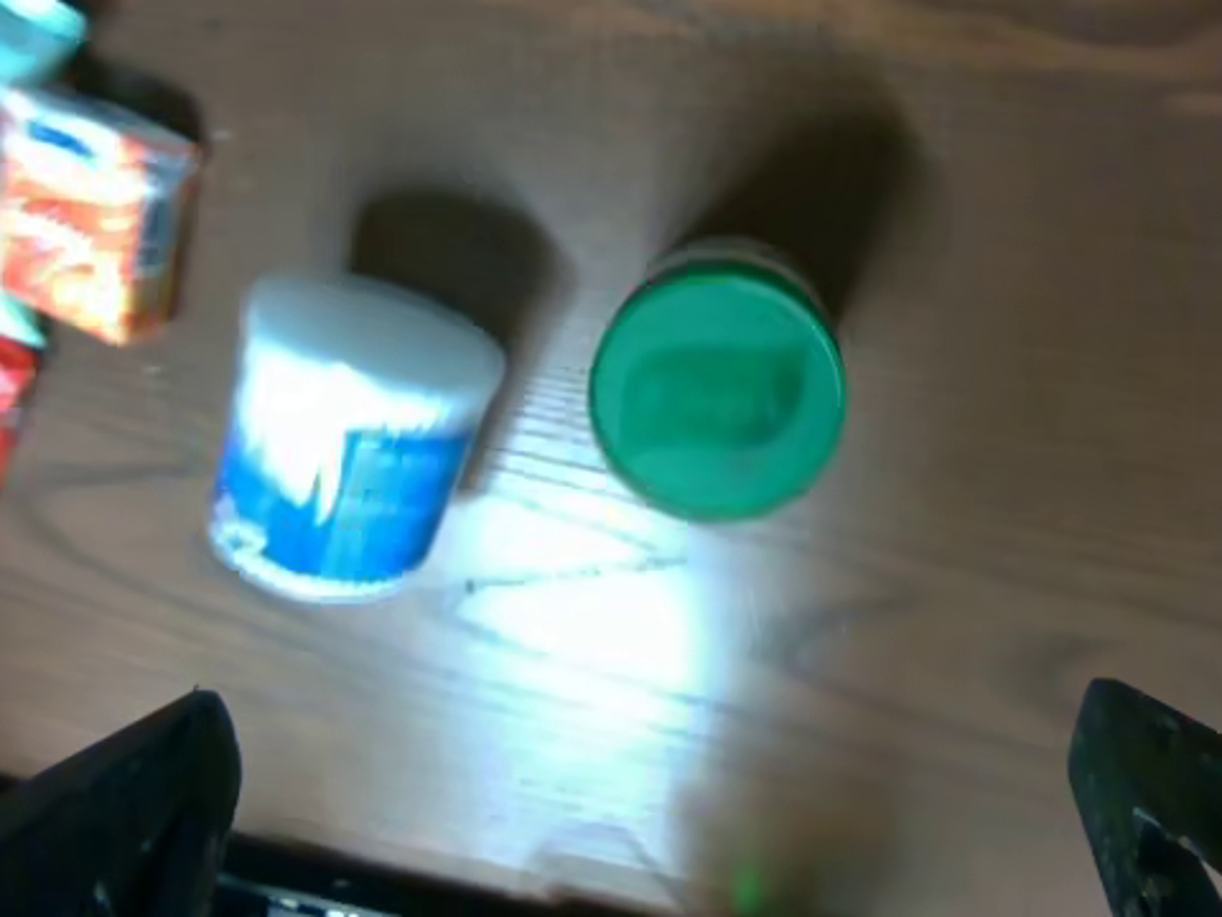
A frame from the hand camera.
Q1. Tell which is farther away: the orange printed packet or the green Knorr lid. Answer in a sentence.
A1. The orange printed packet lies farther out.

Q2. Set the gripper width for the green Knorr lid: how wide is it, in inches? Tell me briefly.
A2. Close to 2.5 inches.

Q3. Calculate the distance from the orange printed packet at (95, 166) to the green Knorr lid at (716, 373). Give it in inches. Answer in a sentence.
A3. The distance is about 8.6 inches.

